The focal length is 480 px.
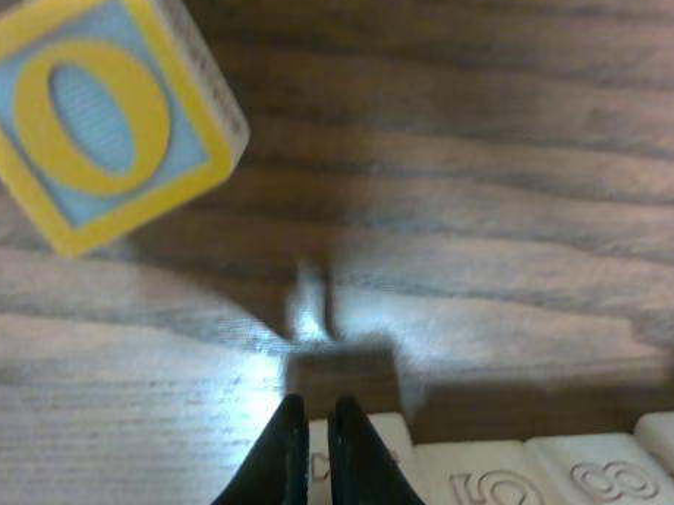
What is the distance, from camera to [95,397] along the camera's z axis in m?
0.109

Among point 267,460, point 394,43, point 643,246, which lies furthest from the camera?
point 643,246

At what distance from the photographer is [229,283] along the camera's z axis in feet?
0.337

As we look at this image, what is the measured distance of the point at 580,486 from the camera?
112mm

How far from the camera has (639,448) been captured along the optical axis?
12.4 cm

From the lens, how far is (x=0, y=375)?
105mm

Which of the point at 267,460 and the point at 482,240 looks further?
the point at 482,240

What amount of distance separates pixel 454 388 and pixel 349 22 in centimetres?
8.6

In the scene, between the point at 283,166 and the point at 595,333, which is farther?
the point at 595,333

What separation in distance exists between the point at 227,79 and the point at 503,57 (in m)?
0.053

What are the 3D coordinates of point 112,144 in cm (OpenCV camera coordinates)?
(-3.0, -1.4, 6.2)

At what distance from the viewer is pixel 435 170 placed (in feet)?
0.324

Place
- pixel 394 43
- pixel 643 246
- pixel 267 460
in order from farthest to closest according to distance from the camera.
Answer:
pixel 643 246
pixel 394 43
pixel 267 460

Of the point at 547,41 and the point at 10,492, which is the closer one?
the point at 547,41

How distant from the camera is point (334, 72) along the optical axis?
9.0 centimetres

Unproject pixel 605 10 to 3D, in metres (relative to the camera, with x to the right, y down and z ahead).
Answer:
(0.051, -0.046, 0.091)

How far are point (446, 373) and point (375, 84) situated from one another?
7.0 cm

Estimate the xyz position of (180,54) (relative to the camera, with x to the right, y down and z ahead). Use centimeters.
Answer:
(-2.0, -2.5, 6.0)

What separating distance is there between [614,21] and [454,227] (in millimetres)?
49

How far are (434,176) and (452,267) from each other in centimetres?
2.1

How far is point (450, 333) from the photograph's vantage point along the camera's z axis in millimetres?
113

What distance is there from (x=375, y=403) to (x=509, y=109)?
0.242 feet

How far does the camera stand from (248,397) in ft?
0.373
